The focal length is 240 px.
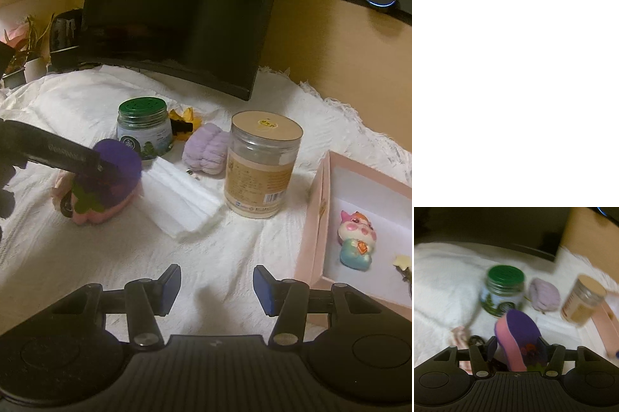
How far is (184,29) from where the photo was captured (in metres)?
0.331

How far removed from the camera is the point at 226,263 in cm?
22.4

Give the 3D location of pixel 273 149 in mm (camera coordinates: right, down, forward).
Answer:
(61, -53, 208)

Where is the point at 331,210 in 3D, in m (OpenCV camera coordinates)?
(0.167, 0.004, 0.285)

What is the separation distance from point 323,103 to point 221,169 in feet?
0.688

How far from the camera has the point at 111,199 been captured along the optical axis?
0.753 feet

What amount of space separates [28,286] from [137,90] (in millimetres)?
402

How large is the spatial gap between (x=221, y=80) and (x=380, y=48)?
0.896 feet

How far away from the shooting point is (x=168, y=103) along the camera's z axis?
0.391 m

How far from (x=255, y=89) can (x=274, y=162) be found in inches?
9.25

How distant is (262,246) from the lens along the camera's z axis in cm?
24.1

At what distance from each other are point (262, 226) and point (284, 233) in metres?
0.026

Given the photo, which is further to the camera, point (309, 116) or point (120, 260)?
point (309, 116)

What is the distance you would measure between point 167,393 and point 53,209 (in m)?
0.294

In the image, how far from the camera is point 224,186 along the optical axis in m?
0.277

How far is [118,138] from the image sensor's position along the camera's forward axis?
0.302 metres

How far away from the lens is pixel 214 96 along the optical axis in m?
0.413

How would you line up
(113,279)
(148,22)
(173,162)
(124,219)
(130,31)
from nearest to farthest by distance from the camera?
1. (113,279)
2. (124,219)
3. (173,162)
4. (148,22)
5. (130,31)

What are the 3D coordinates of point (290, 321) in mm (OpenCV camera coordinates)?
(26, 35, 63)

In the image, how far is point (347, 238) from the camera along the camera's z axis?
0.218 meters

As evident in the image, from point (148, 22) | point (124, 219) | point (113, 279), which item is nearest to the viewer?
point (113, 279)

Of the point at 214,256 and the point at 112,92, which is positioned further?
the point at 112,92

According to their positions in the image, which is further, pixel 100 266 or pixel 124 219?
pixel 124 219
